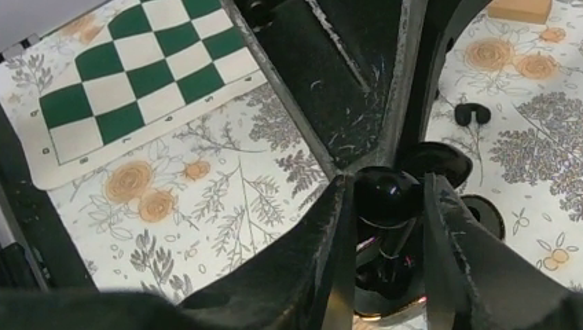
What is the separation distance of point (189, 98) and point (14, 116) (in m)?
0.176

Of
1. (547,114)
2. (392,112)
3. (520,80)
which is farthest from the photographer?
(520,80)

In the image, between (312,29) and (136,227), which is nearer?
(312,29)

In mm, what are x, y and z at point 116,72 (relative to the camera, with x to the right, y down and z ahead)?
(-156, -86, 569)

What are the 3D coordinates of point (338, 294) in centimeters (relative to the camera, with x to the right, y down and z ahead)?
(0.6, 1.7, 7.9)

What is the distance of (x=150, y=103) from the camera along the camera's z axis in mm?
543

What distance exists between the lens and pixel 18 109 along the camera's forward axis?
596 millimetres

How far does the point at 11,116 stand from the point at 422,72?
49.1cm

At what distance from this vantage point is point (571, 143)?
0.388 meters

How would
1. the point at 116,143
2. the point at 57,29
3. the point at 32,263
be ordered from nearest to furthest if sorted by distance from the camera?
the point at 32,263, the point at 116,143, the point at 57,29

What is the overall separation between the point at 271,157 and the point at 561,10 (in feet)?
0.893

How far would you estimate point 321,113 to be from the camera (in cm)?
17.7

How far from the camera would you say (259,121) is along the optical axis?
49.1cm

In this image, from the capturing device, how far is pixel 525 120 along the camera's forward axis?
0.411 m

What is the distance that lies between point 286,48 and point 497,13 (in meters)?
0.356

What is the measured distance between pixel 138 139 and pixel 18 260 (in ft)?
0.402

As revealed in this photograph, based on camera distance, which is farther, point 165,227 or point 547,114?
point 165,227

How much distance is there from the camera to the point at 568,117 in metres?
0.401

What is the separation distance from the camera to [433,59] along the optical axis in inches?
8.06

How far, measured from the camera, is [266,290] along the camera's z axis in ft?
0.267

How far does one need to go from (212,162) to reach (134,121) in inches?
3.81

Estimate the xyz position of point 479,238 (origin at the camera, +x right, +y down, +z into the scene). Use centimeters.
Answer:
(3.1, 1.2, 9.7)

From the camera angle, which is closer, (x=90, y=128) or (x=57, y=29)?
(x=90, y=128)
